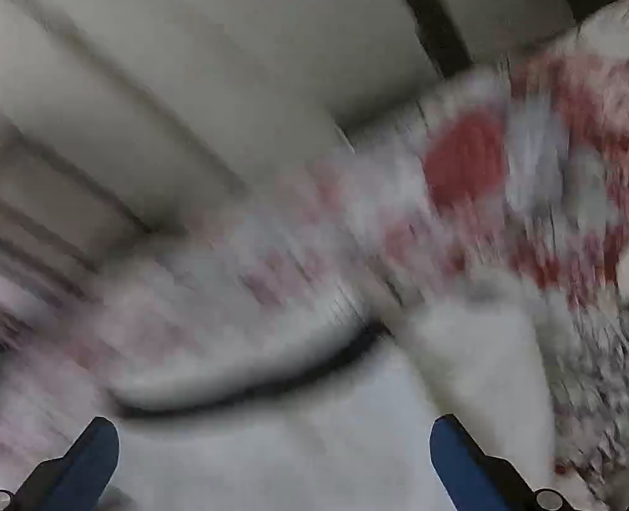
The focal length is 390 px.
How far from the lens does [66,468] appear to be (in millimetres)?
65

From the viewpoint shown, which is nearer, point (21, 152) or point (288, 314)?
point (288, 314)

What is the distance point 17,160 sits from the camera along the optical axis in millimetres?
656

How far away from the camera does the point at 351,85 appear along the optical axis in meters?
0.61

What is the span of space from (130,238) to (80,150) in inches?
9.62

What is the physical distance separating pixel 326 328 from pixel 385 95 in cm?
54.5

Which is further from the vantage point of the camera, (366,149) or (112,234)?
(112,234)

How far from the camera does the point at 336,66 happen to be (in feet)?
1.94

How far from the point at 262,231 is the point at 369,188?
89 mm

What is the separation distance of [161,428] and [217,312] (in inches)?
3.63

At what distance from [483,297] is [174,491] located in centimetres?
21.1

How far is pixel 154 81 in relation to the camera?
1.968 ft

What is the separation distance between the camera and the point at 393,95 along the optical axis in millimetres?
620

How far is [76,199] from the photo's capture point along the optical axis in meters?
0.75

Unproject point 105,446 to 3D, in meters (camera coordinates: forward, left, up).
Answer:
(0.083, 0.056, -0.050)

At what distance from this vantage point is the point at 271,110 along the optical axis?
0.65m

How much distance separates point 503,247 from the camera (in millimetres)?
155

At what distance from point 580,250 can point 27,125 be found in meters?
0.90

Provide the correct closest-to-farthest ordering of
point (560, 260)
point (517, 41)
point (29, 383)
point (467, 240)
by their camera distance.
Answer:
point (560, 260) → point (467, 240) → point (29, 383) → point (517, 41)

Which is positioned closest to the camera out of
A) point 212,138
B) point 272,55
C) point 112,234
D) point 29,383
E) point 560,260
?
point 560,260

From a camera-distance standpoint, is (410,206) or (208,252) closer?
(410,206)

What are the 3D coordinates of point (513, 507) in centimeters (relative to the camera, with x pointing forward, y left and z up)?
(5.9, -4.3, -5.0)

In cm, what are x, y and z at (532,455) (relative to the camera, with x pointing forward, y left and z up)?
(11.1, -8.3, -6.9)
